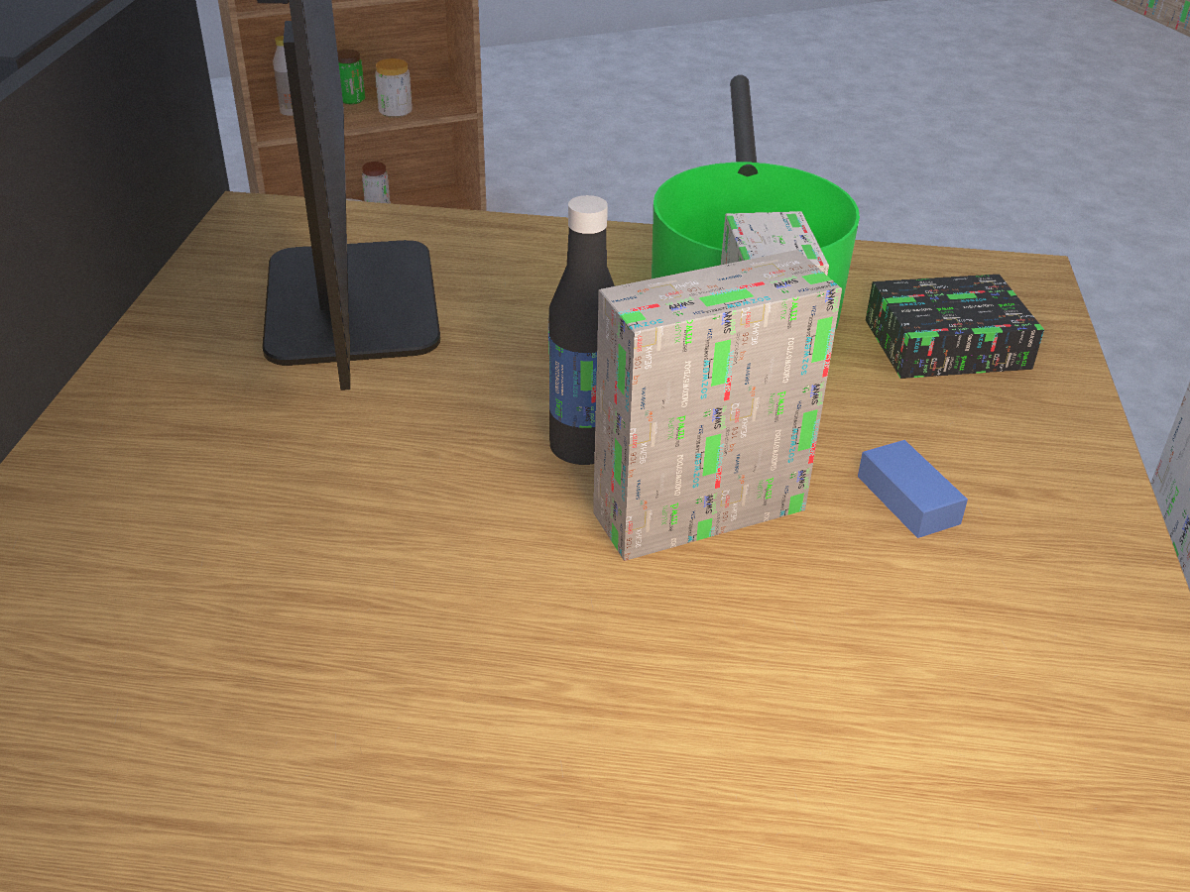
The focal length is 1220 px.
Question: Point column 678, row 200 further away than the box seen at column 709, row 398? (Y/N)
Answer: Y.

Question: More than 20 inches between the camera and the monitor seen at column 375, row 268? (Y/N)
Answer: Y.

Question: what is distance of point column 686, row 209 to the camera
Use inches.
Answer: 50.1 inches.

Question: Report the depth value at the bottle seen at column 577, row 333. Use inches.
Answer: 38.1 inches.

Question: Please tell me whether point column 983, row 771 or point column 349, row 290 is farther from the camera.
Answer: Point column 349, row 290.

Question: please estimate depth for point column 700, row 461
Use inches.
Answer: 36.3 inches.

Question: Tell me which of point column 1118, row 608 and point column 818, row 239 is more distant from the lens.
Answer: Point column 818, row 239.

